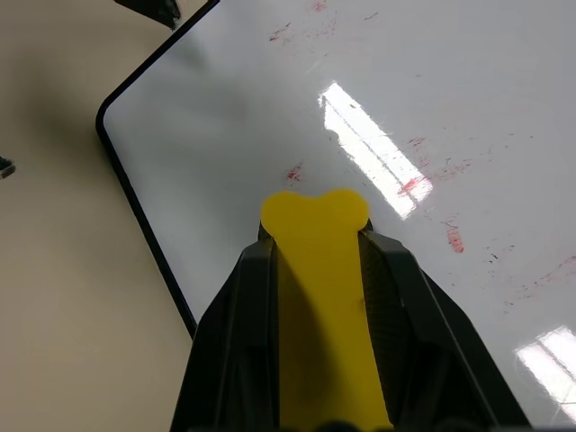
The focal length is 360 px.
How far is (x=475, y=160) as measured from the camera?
0.116 m

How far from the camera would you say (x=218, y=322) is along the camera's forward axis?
67 mm

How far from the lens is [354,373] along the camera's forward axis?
0.089m

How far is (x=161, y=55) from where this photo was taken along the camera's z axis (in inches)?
6.76

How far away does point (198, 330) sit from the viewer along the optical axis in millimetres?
66

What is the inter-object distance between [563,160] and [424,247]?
0.049 metres

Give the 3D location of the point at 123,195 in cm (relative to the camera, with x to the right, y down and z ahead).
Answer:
(-7.6, -1.0, 16.7)

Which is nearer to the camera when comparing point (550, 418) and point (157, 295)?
point (550, 418)

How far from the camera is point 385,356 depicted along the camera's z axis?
76mm

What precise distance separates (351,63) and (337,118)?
2.3cm

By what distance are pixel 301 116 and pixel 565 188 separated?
9.1 centimetres

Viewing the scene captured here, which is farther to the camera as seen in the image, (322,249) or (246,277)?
(322,249)

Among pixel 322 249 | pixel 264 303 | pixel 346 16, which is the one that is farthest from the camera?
pixel 346 16

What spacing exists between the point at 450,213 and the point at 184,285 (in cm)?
10.4

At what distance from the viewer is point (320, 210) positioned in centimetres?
10.2

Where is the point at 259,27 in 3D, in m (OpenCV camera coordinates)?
(-0.011, -0.084, 0.156)

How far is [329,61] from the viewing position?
142 millimetres

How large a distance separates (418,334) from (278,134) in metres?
0.101

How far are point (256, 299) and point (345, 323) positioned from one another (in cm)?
3.3

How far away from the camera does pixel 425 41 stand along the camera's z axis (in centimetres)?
13.1

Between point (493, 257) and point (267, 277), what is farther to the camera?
point (493, 257)

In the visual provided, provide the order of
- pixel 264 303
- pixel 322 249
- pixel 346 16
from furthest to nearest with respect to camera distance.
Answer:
pixel 346 16 > pixel 322 249 > pixel 264 303

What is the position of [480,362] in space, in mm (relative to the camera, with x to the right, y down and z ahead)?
(34, 25, 60)
